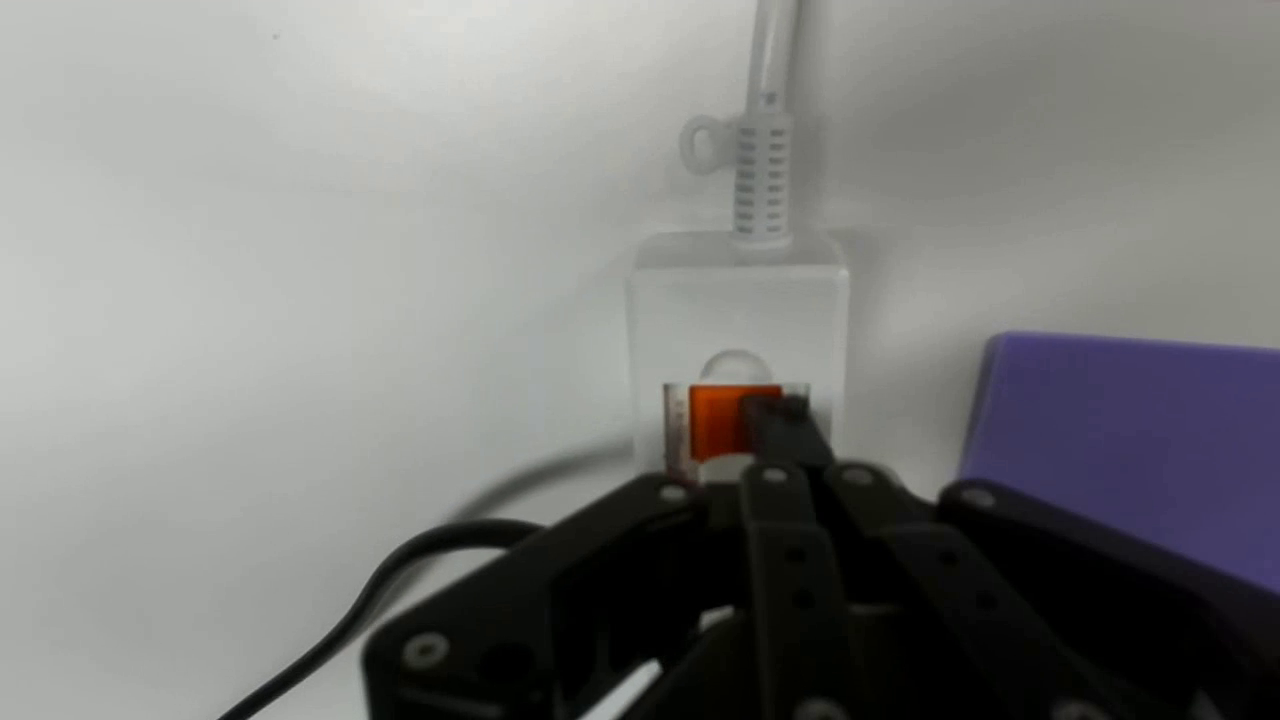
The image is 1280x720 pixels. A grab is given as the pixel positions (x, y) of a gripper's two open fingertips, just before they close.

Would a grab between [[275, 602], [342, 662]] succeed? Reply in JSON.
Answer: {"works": false, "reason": "slips"}

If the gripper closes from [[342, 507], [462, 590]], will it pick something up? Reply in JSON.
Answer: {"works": true}

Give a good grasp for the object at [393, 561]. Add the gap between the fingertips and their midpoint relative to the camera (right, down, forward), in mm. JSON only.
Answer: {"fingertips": [[365, 517], [442, 581]], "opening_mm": 32, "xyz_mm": [-76, 59, 233]}

